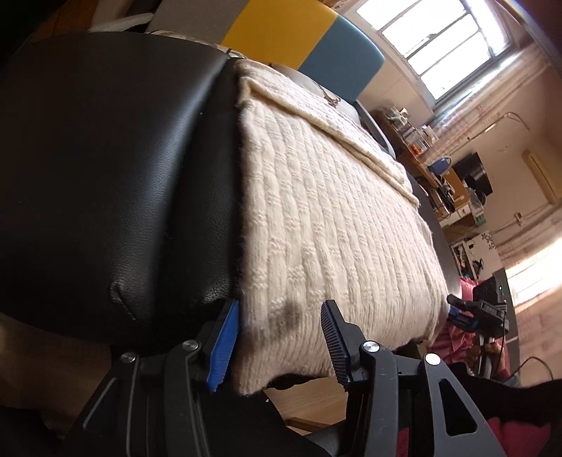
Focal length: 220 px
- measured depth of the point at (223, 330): 9 centimeters
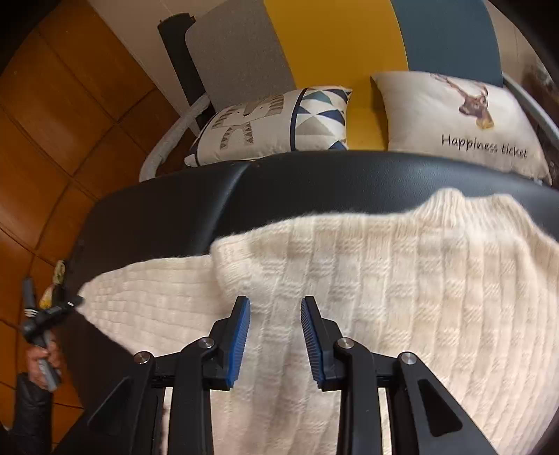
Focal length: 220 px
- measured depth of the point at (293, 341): 14 centimeters
